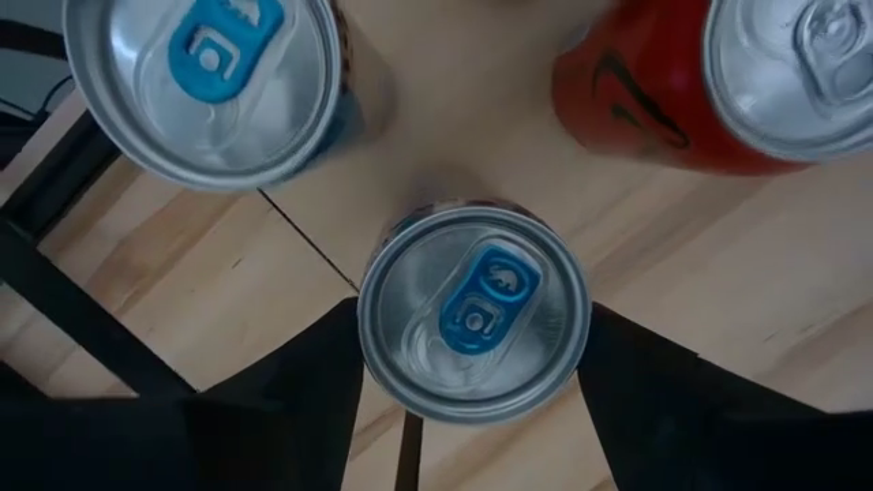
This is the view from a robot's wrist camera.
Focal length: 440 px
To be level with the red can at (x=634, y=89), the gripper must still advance 2.6 centimetres.
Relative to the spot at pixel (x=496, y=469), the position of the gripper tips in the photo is higher.
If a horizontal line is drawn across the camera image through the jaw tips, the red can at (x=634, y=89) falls above it.
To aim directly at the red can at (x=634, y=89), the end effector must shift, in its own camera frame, up.
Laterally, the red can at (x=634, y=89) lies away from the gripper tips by 4.1 centimetres right.
